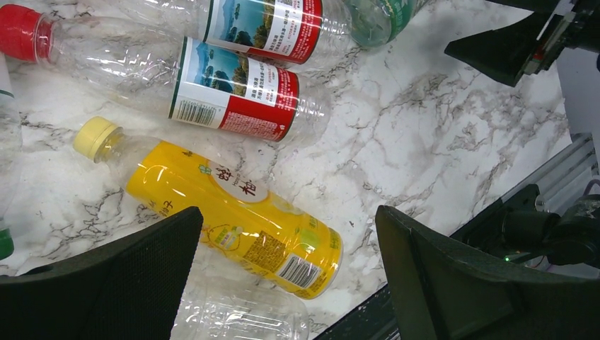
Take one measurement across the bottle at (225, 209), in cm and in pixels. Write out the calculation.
Real size ~ 21.6 cm
Edges: (84, 125), (334, 275)
Size in the image = sqrt((334 - 84)**2 + (275 - 125)**2) = 292 px
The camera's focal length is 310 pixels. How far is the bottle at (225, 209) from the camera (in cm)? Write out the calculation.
Depth = focal length * real size / size in the image = 310 * 21.6 / 292 = 22.9 cm
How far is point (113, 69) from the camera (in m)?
0.241
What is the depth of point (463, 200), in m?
0.439
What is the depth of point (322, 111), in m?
0.261
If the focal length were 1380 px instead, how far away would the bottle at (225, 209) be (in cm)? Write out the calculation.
Depth = focal length * real size / size in the image = 1380 * 21.6 / 292 = 102.1 cm
